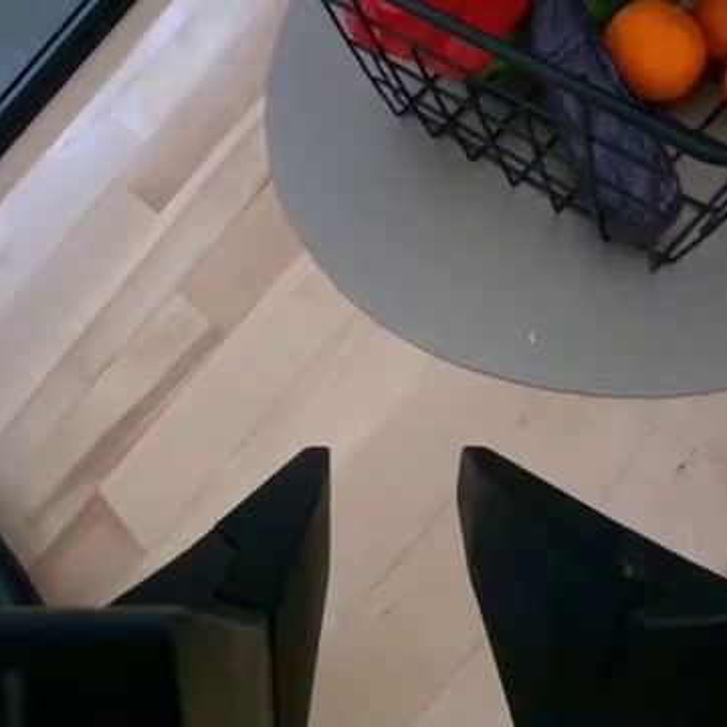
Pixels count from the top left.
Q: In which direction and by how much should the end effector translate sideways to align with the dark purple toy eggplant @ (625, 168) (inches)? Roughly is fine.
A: Looks like 4in to the right.
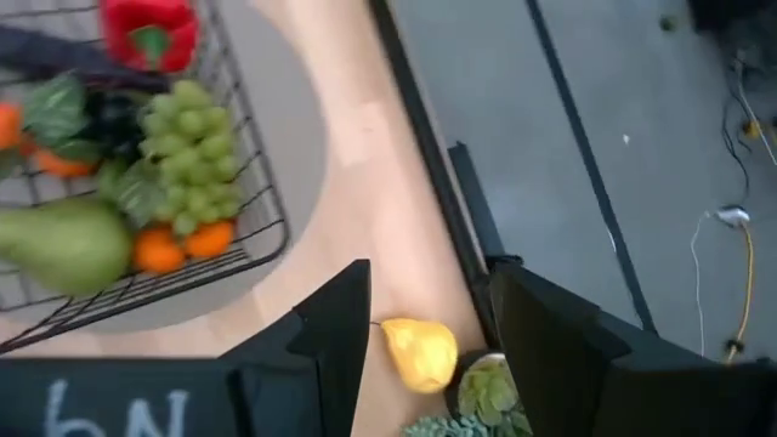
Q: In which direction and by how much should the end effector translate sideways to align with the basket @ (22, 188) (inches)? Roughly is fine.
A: Looks like 13in to the left.
